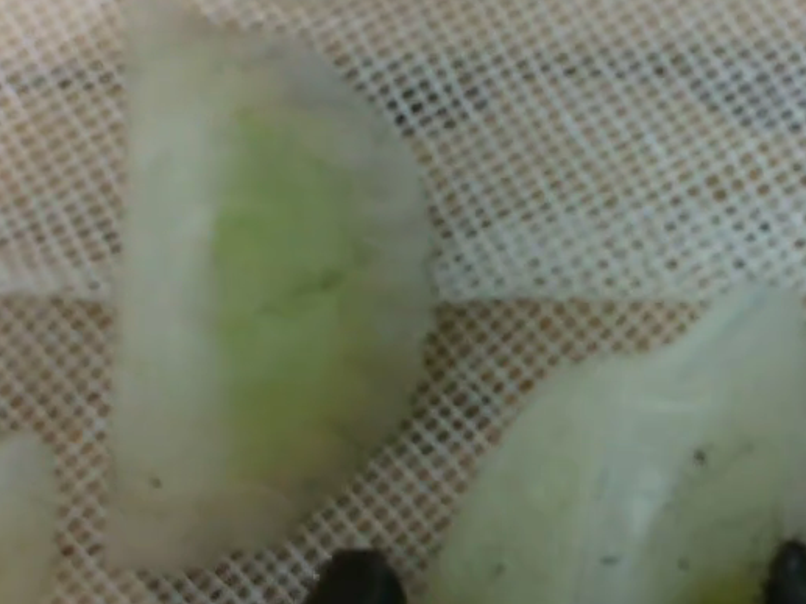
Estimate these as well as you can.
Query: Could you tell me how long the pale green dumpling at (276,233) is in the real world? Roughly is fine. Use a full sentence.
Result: The estimate for the length of the pale green dumpling at (276,233) is 4 cm.
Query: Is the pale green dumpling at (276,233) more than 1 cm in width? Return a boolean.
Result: True
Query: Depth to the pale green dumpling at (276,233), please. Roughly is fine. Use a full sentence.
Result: The pale green dumpling at (276,233) has a depth from the camera of 11 cm.
